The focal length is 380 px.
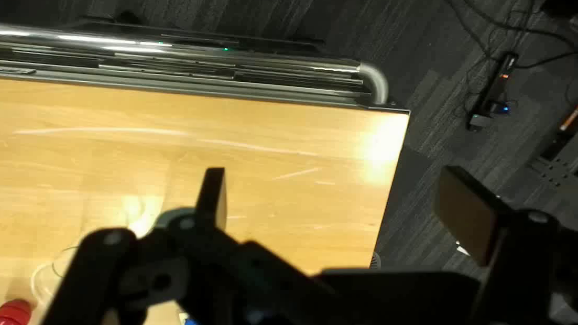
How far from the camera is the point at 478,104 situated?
1.46m

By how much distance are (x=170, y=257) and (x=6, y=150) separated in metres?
0.55

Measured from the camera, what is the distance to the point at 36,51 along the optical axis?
0.52 meters

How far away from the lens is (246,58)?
57.0 cm

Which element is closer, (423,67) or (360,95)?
(360,95)

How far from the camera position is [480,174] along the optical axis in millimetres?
1624

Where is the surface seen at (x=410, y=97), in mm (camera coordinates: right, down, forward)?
(448, -239, 1431)

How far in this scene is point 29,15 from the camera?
1.18 meters

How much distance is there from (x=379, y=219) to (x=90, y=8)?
1121mm

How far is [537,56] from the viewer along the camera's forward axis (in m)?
1.42

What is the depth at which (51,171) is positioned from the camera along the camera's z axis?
54.0 centimetres

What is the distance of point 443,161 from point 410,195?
192 mm

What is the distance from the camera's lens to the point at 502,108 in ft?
4.79

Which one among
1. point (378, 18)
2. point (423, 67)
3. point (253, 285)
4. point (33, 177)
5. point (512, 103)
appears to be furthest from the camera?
point (512, 103)

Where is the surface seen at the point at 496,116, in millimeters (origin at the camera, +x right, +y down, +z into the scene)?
(799, -179, 1505)

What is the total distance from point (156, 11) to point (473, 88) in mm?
1150

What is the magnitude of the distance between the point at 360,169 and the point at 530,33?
1179mm

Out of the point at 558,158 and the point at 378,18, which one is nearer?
the point at 378,18

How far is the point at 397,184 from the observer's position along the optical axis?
63.19 inches

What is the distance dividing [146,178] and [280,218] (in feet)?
0.70

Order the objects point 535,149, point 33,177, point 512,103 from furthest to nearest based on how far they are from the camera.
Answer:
point 535,149, point 512,103, point 33,177

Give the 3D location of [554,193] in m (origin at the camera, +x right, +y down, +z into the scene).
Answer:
(1.152, 0.136, 1.710)

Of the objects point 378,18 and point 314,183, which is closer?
point 314,183
